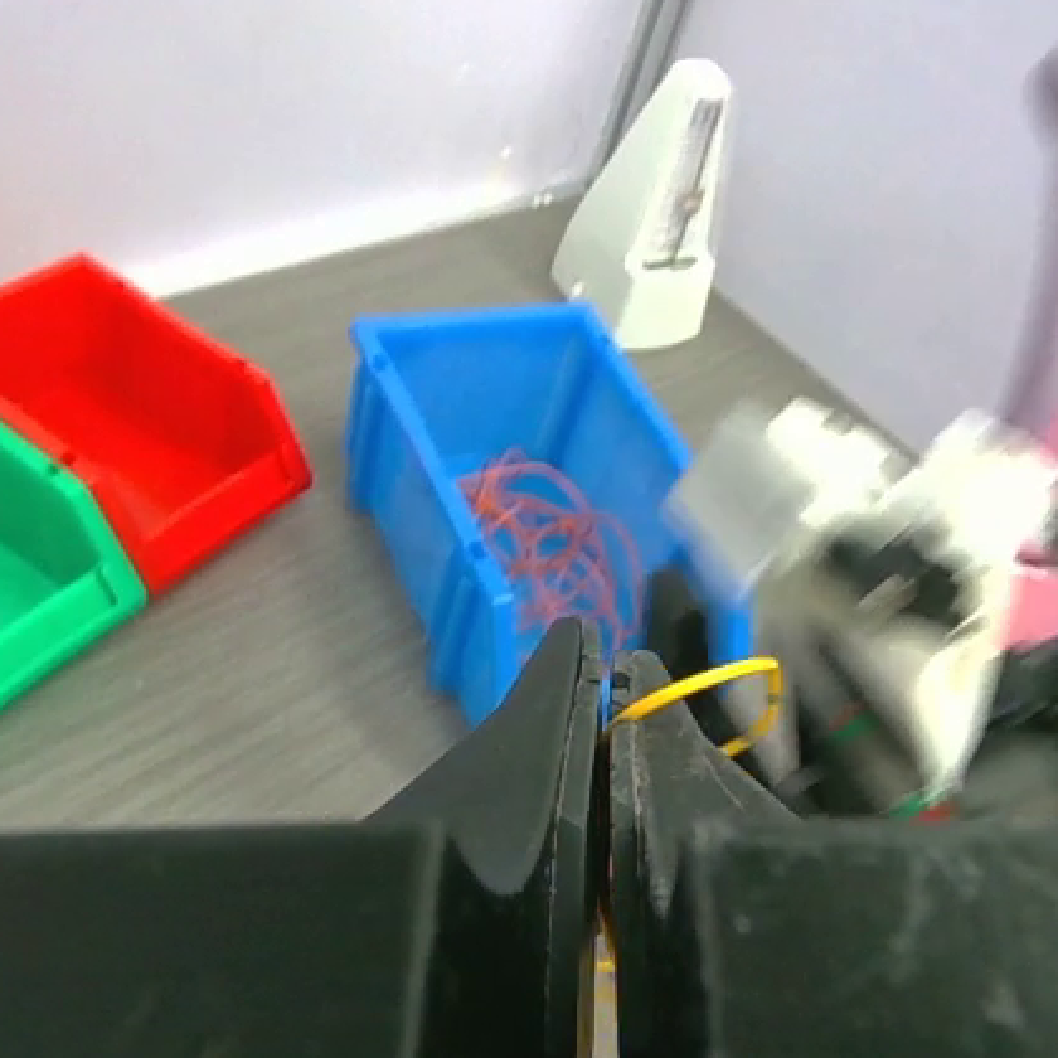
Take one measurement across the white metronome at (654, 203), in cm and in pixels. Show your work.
Actual span ≈ 9.7 cm
Endpoints: (585, 196), (712, 209)
Span in the image = √((712 − 585)² + (209 − 196)²) = 128 px
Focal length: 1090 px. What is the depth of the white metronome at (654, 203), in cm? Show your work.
Distance from the camera = focal length × actual span ÷ span in the image = 1090 × 9.7 ÷ 128 = 82.6 cm
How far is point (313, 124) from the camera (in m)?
0.756
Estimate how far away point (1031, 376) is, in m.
0.833
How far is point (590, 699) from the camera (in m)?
0.116
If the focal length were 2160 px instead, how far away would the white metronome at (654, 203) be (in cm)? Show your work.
Distance from the camera = focal length × actual span ÷ span in the image = 2160 × 9.7 ÷ 128 = 163.7 cm
